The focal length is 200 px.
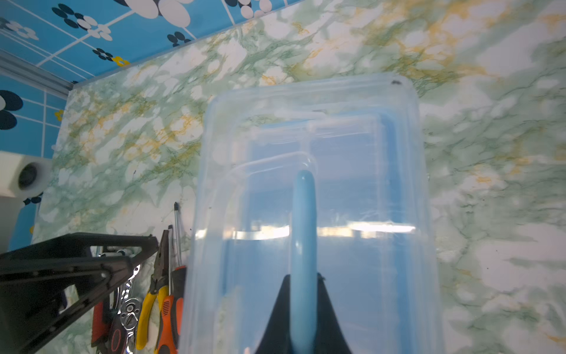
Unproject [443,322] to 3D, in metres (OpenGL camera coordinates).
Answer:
(0.147, -0.144, -0.201)

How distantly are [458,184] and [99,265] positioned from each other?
0.336 m

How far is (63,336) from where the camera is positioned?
0.365 metres

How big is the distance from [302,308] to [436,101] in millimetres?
278

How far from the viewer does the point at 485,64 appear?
237 millimetres

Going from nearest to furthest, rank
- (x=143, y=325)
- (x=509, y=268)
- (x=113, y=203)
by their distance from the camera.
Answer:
1. (x=509, y=268)
2. (x=143, y=325)
3. (x=113, y=203)

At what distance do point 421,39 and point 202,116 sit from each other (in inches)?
14.39

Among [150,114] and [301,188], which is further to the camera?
[150,114]

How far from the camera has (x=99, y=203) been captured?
40.9cm

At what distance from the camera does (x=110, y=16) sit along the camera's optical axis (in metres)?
0.407

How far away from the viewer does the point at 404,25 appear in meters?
0.279

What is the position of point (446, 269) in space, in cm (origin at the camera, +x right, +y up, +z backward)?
(15.6, -9.7, -20.9)

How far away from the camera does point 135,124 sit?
1.396ft

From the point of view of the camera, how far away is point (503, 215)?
0.204 meters

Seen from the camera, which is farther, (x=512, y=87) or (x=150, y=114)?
(x=150, y=114)

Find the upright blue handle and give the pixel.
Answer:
[303,214]

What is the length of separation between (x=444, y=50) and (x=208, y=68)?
1.286 feet

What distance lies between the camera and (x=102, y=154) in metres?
0.441
